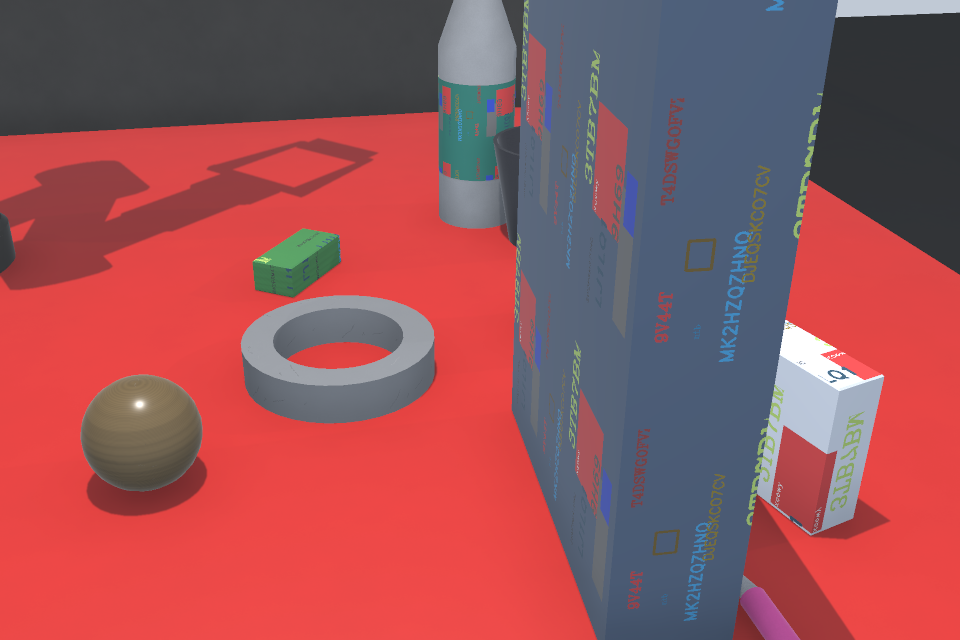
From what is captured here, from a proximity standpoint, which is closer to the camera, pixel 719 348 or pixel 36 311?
pixel 719 348

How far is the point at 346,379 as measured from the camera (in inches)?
22.03

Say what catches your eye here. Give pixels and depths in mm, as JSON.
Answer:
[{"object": "box", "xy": [296, 262], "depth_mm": 701}]

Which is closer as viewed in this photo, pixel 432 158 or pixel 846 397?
pixel 846 397

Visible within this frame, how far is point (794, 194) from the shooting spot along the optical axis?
1.092 feet

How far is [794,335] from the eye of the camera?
1.609 ft

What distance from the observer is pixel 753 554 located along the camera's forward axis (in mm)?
471

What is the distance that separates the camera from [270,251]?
2.355 ft

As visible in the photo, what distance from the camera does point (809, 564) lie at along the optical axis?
0.465 meters

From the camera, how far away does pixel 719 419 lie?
14.52 inches

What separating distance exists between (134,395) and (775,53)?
1.071 ft

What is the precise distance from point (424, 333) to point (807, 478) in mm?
237

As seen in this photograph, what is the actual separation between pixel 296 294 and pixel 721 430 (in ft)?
1.315

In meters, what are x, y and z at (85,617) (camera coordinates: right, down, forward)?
(-0.165, 0.124, 0.430)

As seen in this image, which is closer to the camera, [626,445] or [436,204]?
[626,445]

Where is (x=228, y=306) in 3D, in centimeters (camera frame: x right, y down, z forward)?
(-16.9, -0.9, 69.1)

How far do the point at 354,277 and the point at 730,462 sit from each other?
409 millimetres

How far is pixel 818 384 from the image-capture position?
1.498 ft
